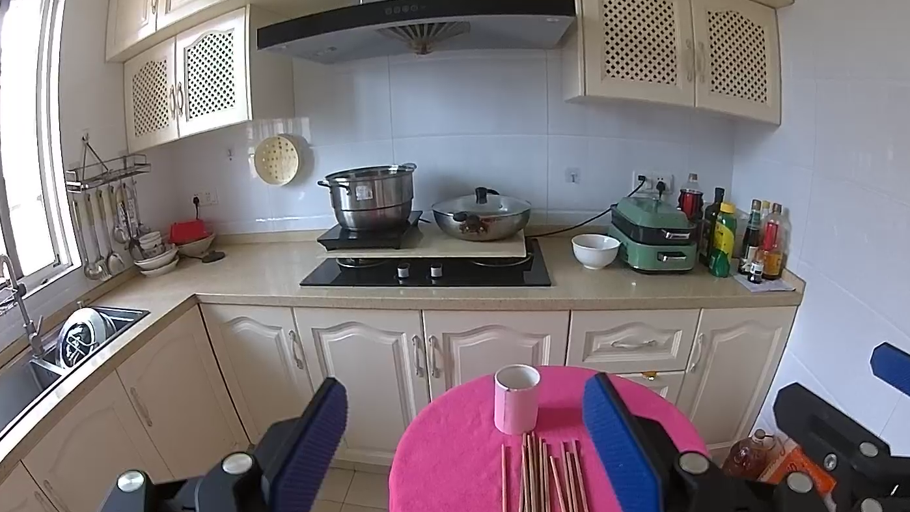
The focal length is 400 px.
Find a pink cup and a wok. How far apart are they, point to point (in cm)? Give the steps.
Pink cup: at (517, 398), depth ≈ 67.0 cm
Wok: at (483, 218), depth ≈ 114.8 cm
Gap in the image plane ≈ 38.3 cm
Depth gap = 114.8 - 67.0 = 47.8 cm
Distance = sqrt(gap in the image plane^2 + depth gap^2) = sqrt(38.3^2 + 47.8^2) = 61.3 cm
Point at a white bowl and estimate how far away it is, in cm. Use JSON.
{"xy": [597, 251], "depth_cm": 116.7}
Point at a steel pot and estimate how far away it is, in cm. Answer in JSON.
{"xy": [372, 199], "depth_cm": 120.1}
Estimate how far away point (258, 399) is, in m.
1.320
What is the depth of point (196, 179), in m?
1.607
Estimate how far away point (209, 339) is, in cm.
123.1
